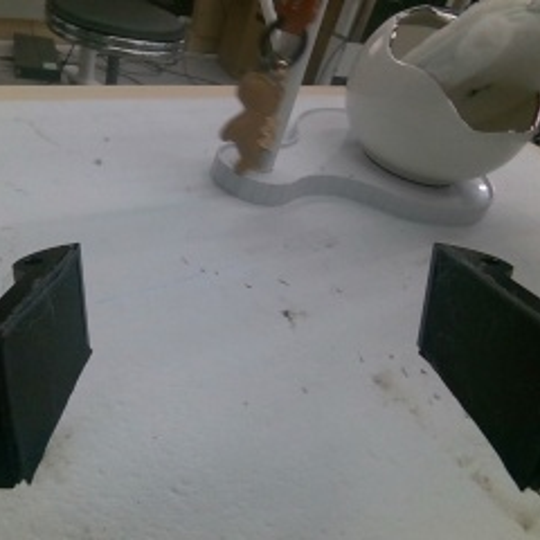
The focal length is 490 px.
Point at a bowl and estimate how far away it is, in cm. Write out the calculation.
Position in the image: (421, 124)
Edge pixels: (365, 47), (501, 165)
Apparent size = √((501 − 365)² + (165 − 47)²) = 180 px
Physical size ≈ 12.5 cm
Depth = focal length × physical size / apparent size = 490 × 12.5 / 180 = 34.0 cm
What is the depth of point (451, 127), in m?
0.311
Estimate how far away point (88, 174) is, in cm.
29.5
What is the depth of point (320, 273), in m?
0.270
